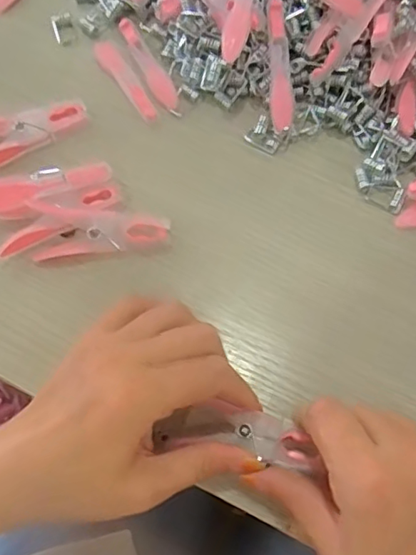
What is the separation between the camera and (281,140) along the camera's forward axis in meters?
0.36

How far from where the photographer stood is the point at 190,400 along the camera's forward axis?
24.5 cm

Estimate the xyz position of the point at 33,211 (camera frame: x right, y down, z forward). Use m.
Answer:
(-0.102, -0.038, 0.329)

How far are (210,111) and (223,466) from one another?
0.23 metres

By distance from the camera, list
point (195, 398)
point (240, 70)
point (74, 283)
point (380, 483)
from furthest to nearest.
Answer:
1. point (240, 70)
2. point (74, 283)
3. point (195, 398)
4. point (380, 483)

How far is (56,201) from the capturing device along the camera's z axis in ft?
1.09

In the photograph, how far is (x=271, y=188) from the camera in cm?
35.1

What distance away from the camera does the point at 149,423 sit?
239mm

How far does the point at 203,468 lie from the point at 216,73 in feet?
0.82

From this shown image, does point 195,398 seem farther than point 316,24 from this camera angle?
No

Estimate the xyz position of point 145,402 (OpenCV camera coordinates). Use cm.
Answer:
(-2.7, 5.4, 23.5)

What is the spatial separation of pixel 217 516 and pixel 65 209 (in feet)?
0.95

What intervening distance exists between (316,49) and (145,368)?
0.23 metres

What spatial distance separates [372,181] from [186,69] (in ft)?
0.47

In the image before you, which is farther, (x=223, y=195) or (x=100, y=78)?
(x=100, y=78)

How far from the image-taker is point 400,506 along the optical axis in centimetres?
20.1

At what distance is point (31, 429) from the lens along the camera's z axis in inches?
9.85

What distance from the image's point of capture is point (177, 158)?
1.179 feet

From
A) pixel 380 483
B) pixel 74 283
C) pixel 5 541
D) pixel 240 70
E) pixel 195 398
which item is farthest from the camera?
pixel 5 541

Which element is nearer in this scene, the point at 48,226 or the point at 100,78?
the point at 48,226

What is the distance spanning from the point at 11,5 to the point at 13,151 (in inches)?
5.23

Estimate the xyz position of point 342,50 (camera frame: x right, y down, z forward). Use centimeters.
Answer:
(8.3, -13.9, 34.8)

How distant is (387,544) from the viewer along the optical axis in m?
0.20
